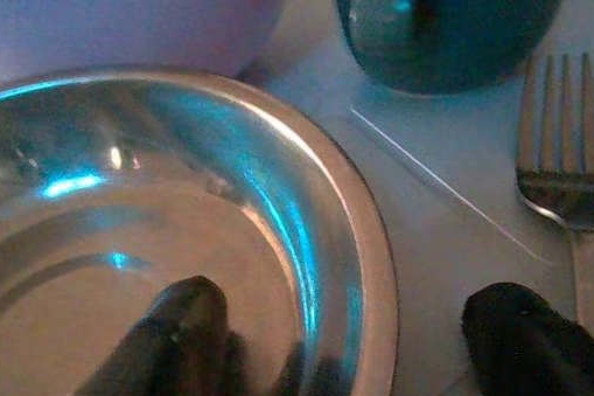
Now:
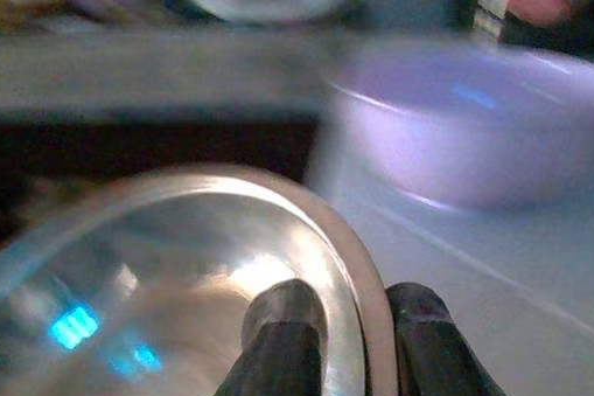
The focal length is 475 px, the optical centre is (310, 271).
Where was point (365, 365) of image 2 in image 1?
moved
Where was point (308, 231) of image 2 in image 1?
moved
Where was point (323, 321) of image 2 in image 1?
moved
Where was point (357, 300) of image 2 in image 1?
moved
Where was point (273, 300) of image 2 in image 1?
moved
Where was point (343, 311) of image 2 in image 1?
moved
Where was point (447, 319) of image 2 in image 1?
on the gripper
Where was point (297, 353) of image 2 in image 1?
on the gripper
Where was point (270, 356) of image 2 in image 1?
on the gripper
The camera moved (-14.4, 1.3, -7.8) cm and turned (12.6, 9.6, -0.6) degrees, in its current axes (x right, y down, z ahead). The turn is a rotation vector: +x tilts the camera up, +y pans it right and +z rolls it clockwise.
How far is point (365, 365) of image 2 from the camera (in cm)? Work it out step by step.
Same point in image 1: it moved, so can't triangulate
Depth by eye ≈ 8.0 cm
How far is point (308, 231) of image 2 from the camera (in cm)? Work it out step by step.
Same point in image 1: it moved, so can't triangulate
Depth by eye ≈ 11.8 cm
